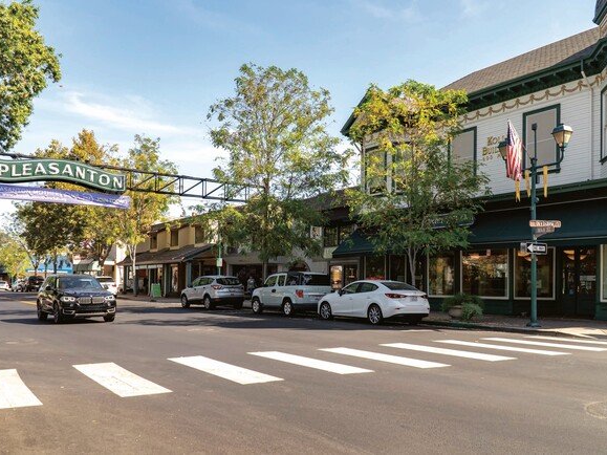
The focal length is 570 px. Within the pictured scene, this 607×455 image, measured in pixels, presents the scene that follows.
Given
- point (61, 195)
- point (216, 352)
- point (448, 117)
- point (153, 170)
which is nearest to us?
point (216, 352)

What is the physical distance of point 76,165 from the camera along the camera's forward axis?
25622 millimetres

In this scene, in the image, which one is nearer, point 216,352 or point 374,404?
point 374,404

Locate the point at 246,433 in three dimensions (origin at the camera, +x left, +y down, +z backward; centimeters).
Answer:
(55, 202, -560)

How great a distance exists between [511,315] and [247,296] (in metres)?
17.7

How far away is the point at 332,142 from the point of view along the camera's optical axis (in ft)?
88.9

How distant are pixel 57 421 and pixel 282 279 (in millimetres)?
17514

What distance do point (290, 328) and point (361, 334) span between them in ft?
8.74

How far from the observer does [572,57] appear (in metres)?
20.8

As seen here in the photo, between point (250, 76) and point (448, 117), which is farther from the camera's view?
point (250, 76)

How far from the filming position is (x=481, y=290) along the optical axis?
22.5 m

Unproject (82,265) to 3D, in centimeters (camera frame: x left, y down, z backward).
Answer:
(2697, 466, -6952)

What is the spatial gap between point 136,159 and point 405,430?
3739cm

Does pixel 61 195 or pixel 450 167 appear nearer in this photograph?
pixel 450 167

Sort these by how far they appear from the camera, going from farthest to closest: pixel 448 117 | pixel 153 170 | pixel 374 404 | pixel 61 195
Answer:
pixel 153 170
pixel 61 195
pixel 448 117
pixel 374 404

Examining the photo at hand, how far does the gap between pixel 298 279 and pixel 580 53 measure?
1336 cm

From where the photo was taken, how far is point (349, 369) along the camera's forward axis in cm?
932

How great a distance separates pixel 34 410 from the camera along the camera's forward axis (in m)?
6.55

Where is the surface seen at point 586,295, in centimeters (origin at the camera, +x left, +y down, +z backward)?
(-979, 234, -1983)

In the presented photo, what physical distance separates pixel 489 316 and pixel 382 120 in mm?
8324

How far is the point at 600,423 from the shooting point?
595 centimetres

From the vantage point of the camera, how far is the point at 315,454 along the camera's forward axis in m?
4.96

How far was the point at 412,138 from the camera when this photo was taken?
20.6 metres
